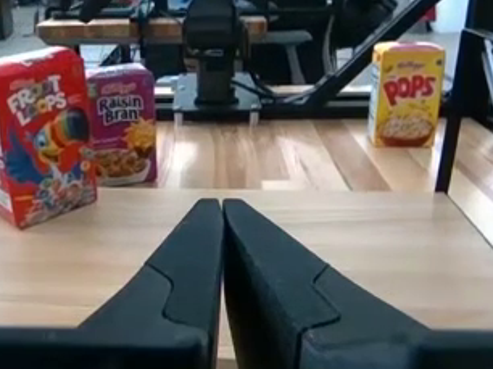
### With the yellow cereal box at (408,62) as reference, answer right or left: where is the red cereal box at (29,86) in the image?
Left.

### Check this for me: is the yellow cereal box at (408,62) narrower than 6.3 cm? Reply YES or NO.
NO.

### Thinking about the yellow cereal box at (408,62), would the red cereal box at (29,86) need to go farther away from the camera or closer to the camera to end up in the same spot?
Farther.

